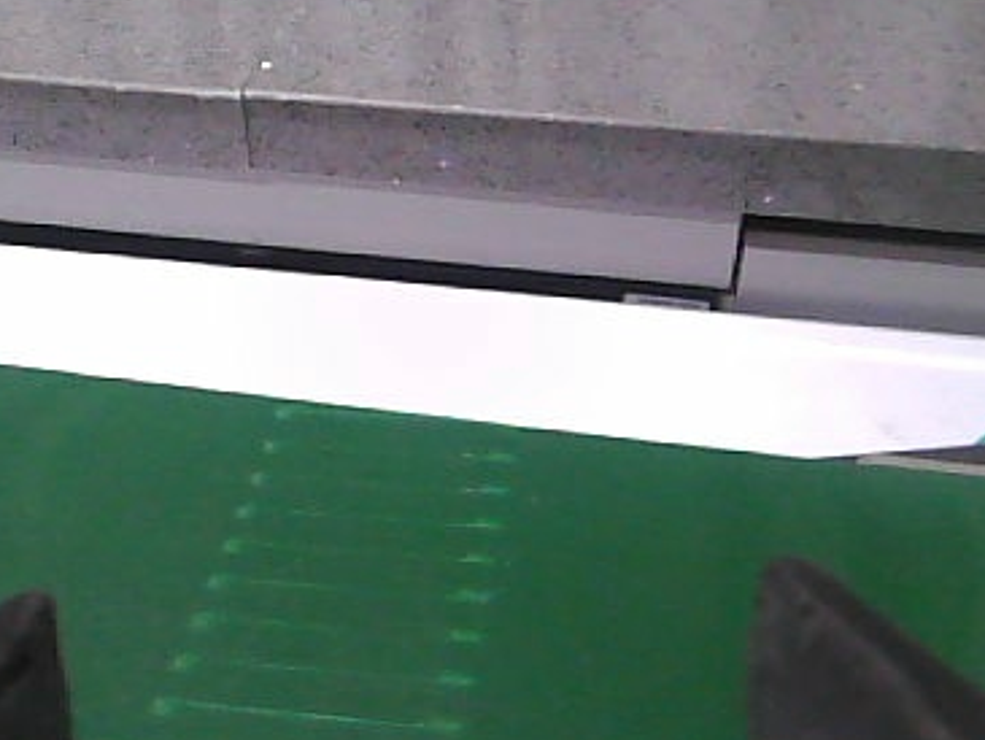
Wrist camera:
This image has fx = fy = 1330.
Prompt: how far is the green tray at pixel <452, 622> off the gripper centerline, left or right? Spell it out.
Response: right: one centimetre

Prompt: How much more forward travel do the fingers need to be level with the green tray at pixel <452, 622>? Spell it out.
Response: twenty-two centimetres

